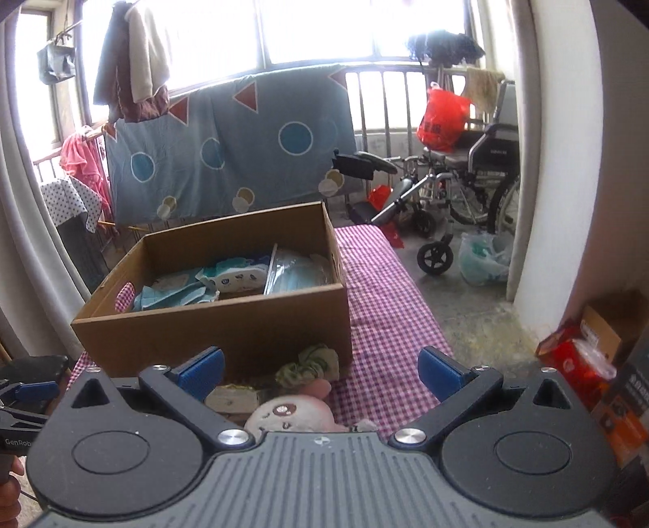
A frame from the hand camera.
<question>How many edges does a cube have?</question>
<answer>A cube has 12 edges.</answer>
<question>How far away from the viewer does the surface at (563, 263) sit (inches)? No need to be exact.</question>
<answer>approx. 27 inches</answer>
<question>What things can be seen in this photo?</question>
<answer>There is an open cardboard box on a checkered cloth, a plush toy, a wheelchair, hanging clothes and fabric, curtains, and some bags and boxes on the right.</answer>
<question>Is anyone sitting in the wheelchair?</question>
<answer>No, it's unoccupied.</answer>
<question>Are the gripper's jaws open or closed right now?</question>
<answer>The gripper is open, with a wide gap between its two jaws.</answer>
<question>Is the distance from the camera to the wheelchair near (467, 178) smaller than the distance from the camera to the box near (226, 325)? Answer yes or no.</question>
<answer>no</answer>
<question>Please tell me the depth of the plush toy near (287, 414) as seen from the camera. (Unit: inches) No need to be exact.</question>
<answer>approx. 9 inches</answer>
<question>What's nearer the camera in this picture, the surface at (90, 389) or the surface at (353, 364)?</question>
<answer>the surface at (90, 389)</answer>
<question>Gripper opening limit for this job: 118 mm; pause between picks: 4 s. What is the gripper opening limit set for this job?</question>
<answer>118 mm</answer>
